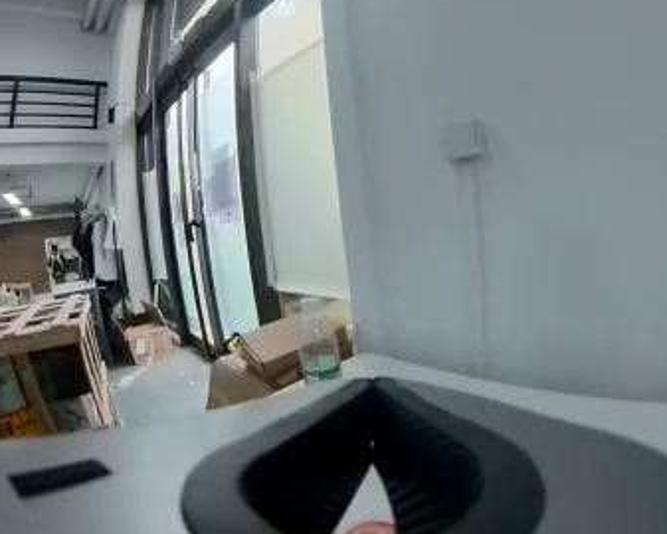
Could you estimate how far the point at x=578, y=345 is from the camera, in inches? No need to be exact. 19 in.
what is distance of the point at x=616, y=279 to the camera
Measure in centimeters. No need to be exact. 41 cm.
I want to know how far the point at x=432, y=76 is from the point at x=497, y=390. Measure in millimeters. 693 mm.
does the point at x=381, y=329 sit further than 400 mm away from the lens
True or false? True.
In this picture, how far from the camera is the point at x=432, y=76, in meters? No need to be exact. 0.58 m.
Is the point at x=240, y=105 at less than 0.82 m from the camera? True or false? False.
